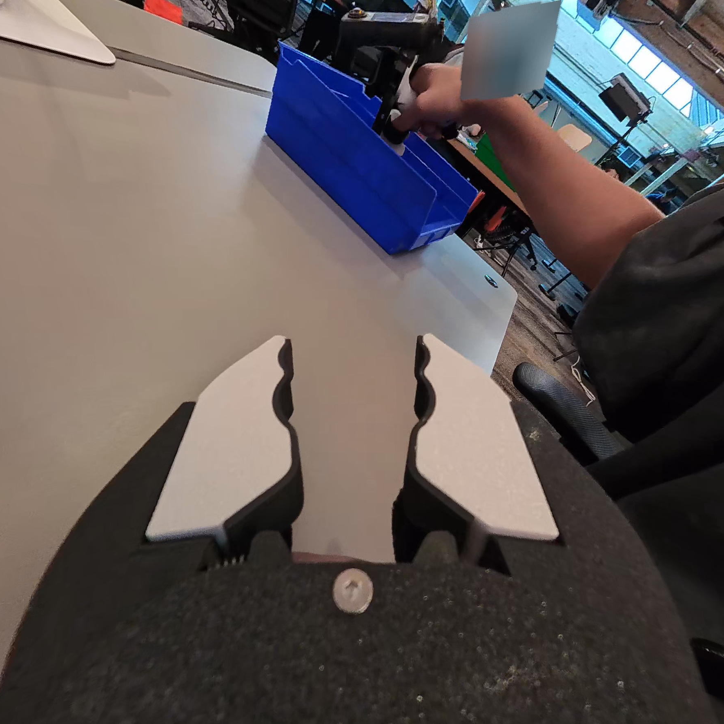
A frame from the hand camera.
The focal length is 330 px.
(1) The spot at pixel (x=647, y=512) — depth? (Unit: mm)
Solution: about 289 mm
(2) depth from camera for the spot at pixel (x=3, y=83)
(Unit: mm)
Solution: about 259 mm
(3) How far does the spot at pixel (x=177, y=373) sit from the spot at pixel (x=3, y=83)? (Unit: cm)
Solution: about 29.6 cm
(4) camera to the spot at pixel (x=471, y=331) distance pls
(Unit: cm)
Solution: about 45.9 cm
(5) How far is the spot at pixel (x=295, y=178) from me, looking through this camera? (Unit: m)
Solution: about 0.446 m
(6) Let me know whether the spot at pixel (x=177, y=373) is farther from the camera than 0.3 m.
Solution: no
